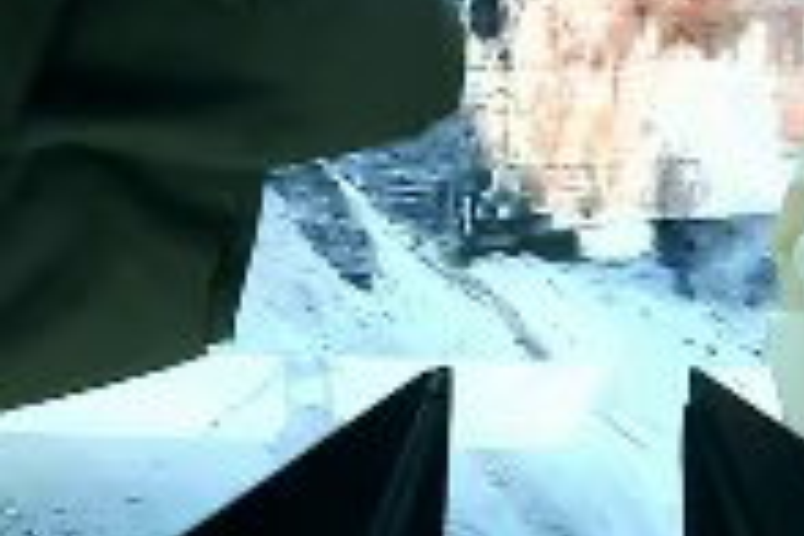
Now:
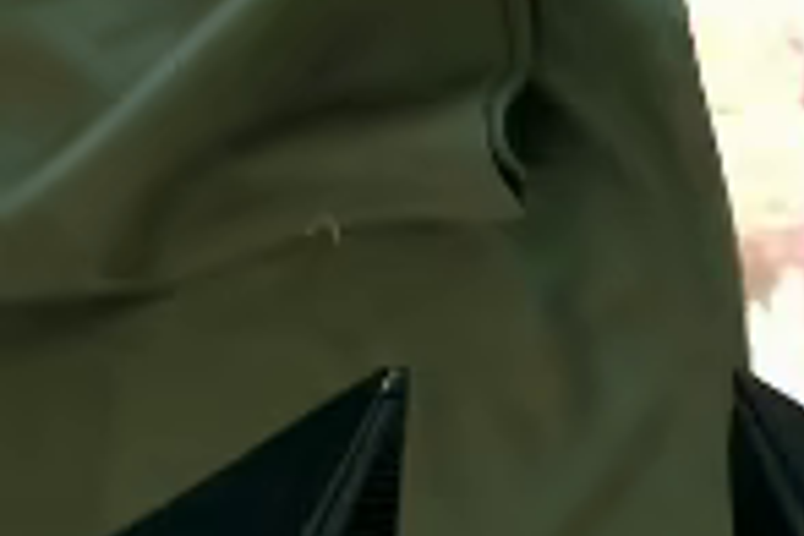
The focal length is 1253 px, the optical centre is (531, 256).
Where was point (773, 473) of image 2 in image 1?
on the gripper
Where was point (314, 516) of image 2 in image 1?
on the gripper
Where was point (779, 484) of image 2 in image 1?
on the gripper
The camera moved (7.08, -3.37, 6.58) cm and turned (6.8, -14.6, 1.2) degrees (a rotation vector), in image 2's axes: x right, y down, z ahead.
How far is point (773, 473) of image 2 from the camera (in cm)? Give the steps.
Match in image 1: it moves with the camera, so can't triangulate
Estimated depth ≈ 14.2 cm
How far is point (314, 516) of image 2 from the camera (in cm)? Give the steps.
Match in image 1: it moves with the camera, so can't triangulate
Estimated depth ≈ 12.2 cm
